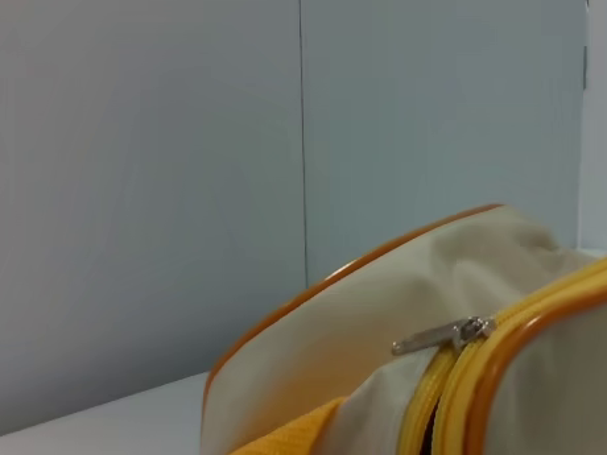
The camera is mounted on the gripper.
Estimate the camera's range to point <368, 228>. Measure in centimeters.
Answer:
67.3 centimeters
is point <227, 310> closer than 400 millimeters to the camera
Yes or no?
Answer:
no
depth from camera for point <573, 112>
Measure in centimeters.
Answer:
87.1 centimeters
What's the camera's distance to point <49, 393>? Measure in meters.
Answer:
0.490 meters
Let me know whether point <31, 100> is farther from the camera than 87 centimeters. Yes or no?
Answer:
no
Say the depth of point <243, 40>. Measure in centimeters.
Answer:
55.7 centimeters
